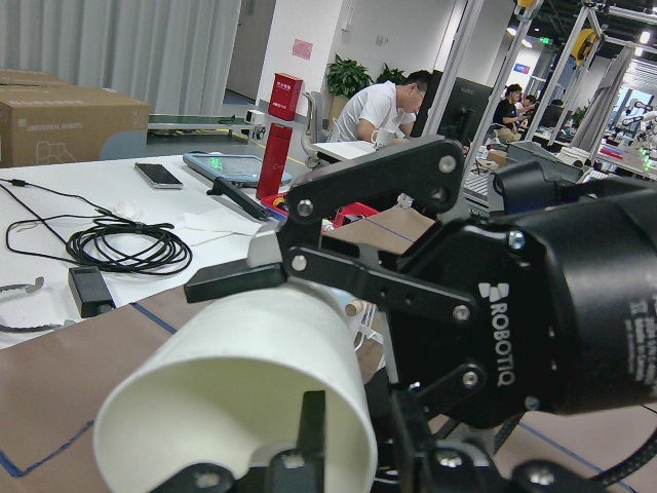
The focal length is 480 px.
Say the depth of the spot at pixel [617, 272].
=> Around 0.14 m.
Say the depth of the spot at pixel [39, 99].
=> Around 2.57 m.
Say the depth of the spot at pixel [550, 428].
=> Around 0.67 m.
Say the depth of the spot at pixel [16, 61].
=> Around 3.05 m.
